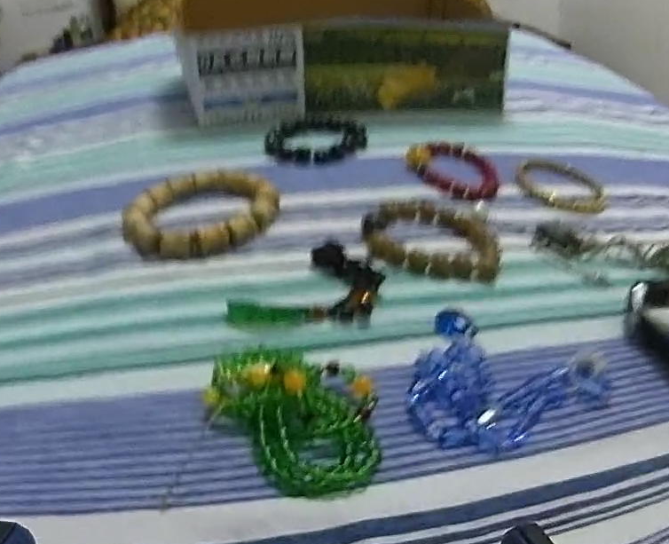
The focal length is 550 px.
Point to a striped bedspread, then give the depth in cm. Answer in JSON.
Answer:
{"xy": [57, 423], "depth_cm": 18.4}

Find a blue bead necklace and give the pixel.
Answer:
(488, 392)

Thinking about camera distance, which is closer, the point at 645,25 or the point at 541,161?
the point at 541,161

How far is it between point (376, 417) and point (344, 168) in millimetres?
210

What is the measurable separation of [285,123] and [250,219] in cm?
17.8

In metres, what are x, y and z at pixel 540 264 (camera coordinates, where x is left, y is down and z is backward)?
(-0.111, -0.007, -0.280)

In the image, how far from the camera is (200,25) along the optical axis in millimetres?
540

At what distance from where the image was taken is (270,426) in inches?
7.29

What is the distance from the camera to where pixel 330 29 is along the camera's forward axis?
400mm

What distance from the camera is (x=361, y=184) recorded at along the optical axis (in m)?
0.347

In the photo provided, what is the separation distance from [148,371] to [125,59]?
0.595 m

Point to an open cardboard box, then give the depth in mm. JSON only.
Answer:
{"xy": [346, 64], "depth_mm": 420}

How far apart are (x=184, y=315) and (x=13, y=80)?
2.124ft

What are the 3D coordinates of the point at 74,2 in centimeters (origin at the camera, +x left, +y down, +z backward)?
(115.5, -133.9, -216.3)

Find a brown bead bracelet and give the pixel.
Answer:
(432,239)

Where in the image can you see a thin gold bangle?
(559, 185)

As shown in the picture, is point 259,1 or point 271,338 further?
point 259,1

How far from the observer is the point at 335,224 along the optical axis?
0.304m

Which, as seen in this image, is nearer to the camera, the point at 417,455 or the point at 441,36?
the point at 417,455

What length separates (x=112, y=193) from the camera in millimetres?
338

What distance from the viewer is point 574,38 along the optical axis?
2654 millimetres

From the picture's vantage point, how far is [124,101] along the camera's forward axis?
0.501 metres

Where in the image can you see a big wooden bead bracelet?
(199, 215)
